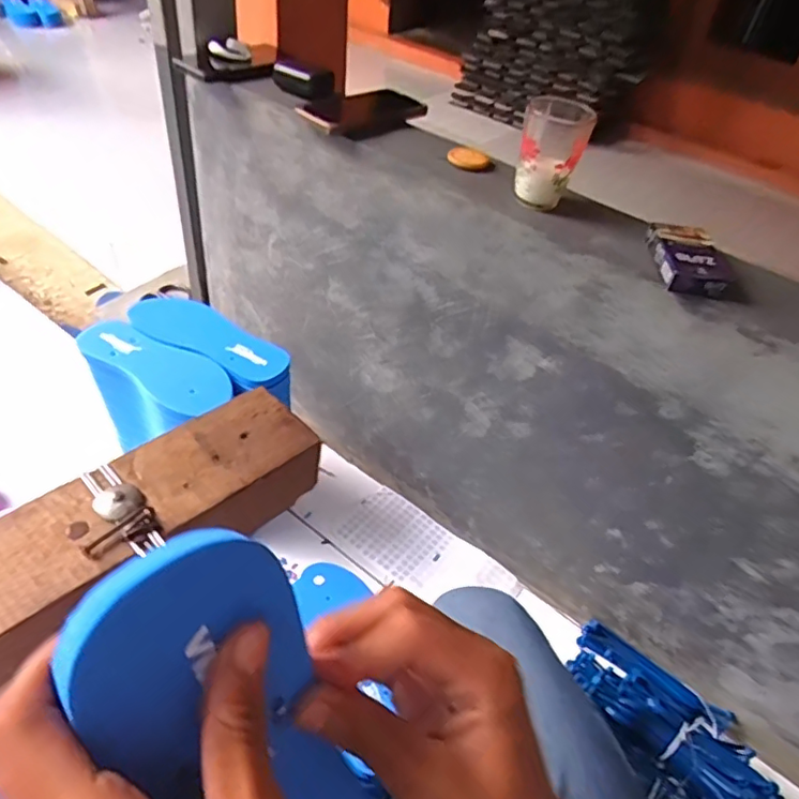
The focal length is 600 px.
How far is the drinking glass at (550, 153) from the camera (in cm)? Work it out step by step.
Edges: (567, 98), (525, 204)
Actual span ≈ 11.7 cm
Span in the image = √((567 − 525)² + (204 − 98)²) = 114 px
Distance = focal length × actual span ÷ span in the image = 600 × 11.7 ÷ 114 = 61.6 cm
